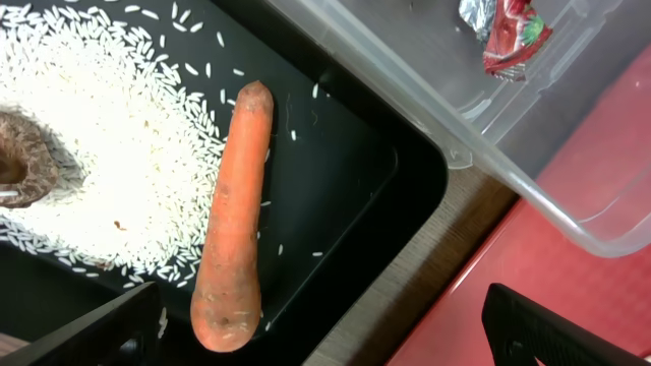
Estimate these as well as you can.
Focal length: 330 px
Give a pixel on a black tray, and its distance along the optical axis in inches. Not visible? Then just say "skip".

(x=346, y=174), 7.7 inches

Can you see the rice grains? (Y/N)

Y

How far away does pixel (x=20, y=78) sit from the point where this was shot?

approx. 5.9 inches

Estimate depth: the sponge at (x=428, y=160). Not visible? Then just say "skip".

skip

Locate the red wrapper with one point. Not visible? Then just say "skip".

(x=509, y=37)

